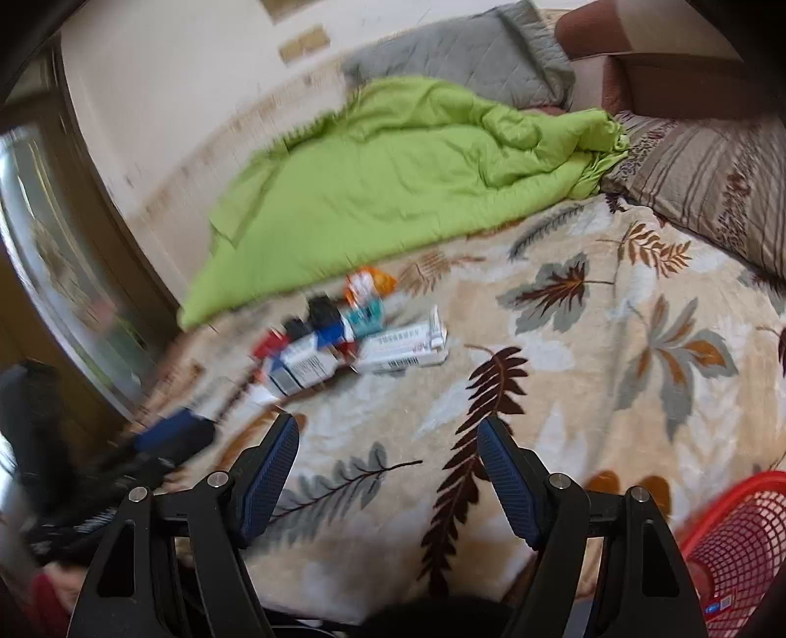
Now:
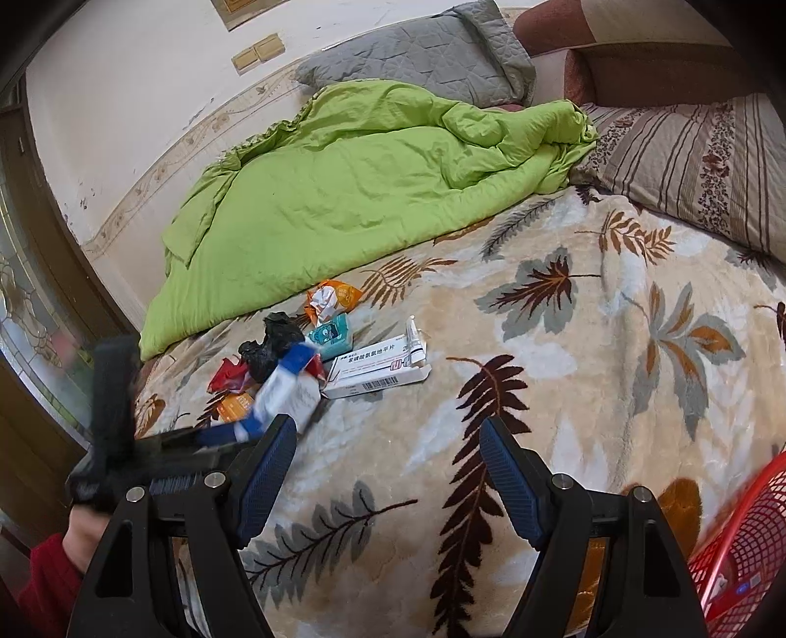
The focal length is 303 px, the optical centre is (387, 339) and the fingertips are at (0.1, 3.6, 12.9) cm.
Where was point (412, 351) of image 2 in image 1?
[433, 337]
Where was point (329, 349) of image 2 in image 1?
[363, 330]
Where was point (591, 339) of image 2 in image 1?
[592, 340]
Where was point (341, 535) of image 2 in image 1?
[355, 486]
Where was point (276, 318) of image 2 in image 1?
[318, 298]
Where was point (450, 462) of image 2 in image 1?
[454, 431]
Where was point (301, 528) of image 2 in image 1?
[322, 479]
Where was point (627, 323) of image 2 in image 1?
[626, 329]
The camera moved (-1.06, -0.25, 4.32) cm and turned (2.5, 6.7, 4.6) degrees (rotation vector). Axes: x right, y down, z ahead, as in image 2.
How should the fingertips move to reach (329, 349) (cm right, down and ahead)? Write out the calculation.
Same point in image 1: (363, 330)
Lens distortion: small
Corrected for the turn = (363, 330) rotated by (-2.5, -6.7, -4.6) degrees = (327, 347)
Parallax in x = 327 - 329 = -2 px, too small to triangulate
Estimated depth ≈ 35.3 cm
Right of the camera = (x - centre x) × depth / focal length = (329 - 387) × 35.3 / 303 = -6.8 cm
Down from the camera = (y - centre y) × depth / focal length = (349 - 339) × 35.3 / 303 = 1.2 cm
From the fingertips = (right, down, depth) - fingertips = (-6.8, 1.2, 35.3) - (0.1, 3.6, 12.9) = (-6.9, -2.4, 22.4) cm
Is that point where the fingertips would close? no
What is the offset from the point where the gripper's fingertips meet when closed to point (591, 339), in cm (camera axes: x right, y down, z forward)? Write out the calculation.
Same point in image 1: (592, 340)
Lens distortion: significant, but it mostly cancels in the depth
Corrected for the turn = (592, 340) rotated by (-2.5, -6.7, -4.6) degrees = (544, 339)
Parallax in x = 544 - 591 = -47 px
Pixels from centre = 544 - 387 = 157 px
Depth = (focal length × move right - pixels from centre × move ahead) / parallax = (303 × (-1.06) - 157 × 4.32) / (-47) = (-321.18 - 678.24) / (-47) = -999.42 / (-47) = 21.3 cm
Right of the camera ≈ 17.2 cm
Down from the camera ≈ 0.0 cm
From the fingertips = (right, down, depth) - fingertips = (17.2, 0.0, 21.3) - (0.1, 3.6, 12.9) = (17.1, -3.6, 8.4) cm
Is that point where the fingertips would close? no
